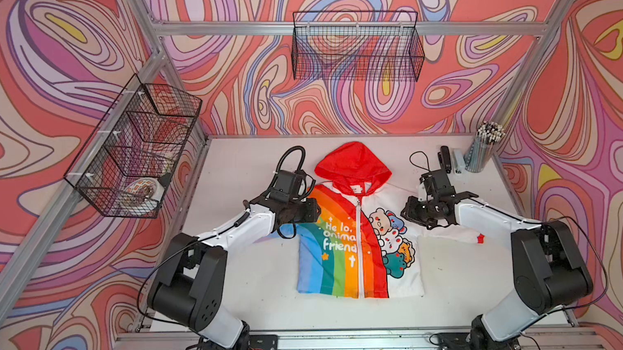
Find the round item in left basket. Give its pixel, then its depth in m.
(141, 191), 0.748 m
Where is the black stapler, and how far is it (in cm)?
(445, 160), 110.1 cm
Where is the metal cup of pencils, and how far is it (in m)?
(478, 154), 1.046 m
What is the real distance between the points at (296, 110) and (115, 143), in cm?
60.8
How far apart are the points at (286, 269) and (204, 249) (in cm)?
46.1
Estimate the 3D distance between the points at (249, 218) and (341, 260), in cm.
39.6
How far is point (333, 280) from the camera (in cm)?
85.0
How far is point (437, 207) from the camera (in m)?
0.712
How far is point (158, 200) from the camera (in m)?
0.654
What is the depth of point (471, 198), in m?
0.672
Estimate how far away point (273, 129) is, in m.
1.238
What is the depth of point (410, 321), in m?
0.798
